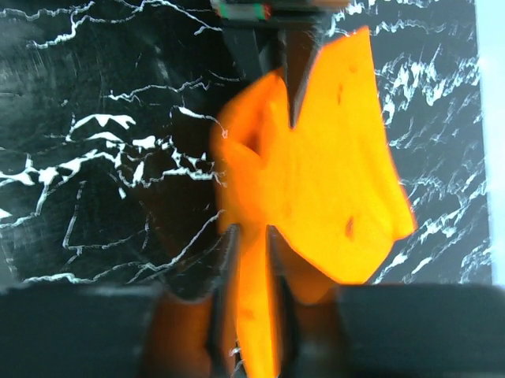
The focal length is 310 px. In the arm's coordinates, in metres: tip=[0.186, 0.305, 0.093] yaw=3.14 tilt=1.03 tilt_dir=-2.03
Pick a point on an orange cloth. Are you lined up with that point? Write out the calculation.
Orange cloth: pixel (318, 180)
Going straight down, the gripper lands at: (183, 221)
Offset right in the picture ≈ 0.106 m
Offset up in the picture ≈ 0.030 m
Picture right, in the arm's axes = (cos(yaw), sin(yaw)) = (cos(3.14), sin(3.14)) = (-1.000, 0.002)
Picture up, in the arm's axes = (-sin(yaw), cos(yaw)) = (-0.002, -1.000)
Move = offset right * picture right + offset up * picture up = 0.106 * (-1.000, 0.002) + 0.030 * (-0.002, -1.000) = (-0.106, -0.030) m
New position = tip + move = (0.186, 0.305) + (-0.106, -0.030) = (0.080, 0.275) m
Distance to move = sqrt((-0.106)^2 + (-0.030)^2) = 0.110 m
Lined up (within 0.02 m)? 0.110 >= 0.02, so no
